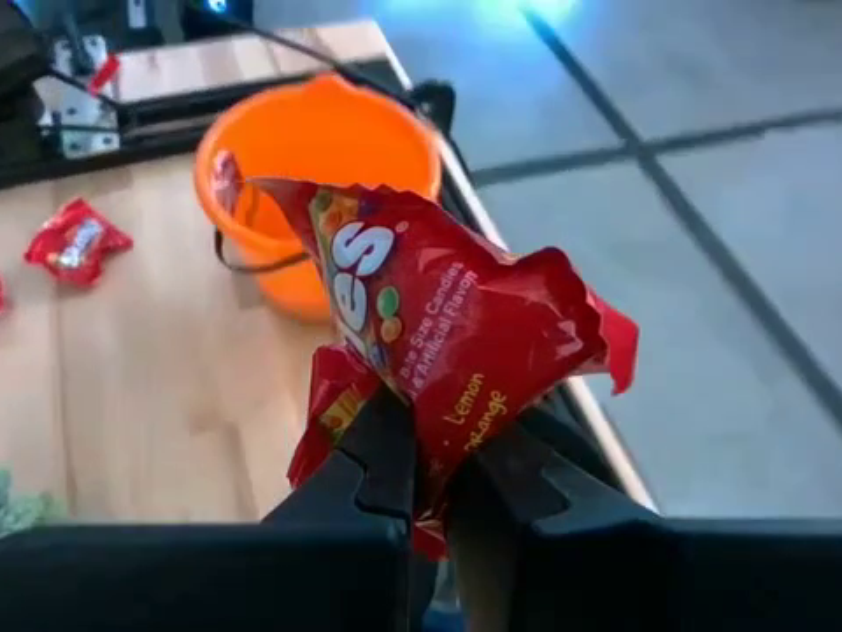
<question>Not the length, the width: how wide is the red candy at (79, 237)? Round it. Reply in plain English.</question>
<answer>Measured across, the red candy at (79, 237) comes to 6 cm.</answer>
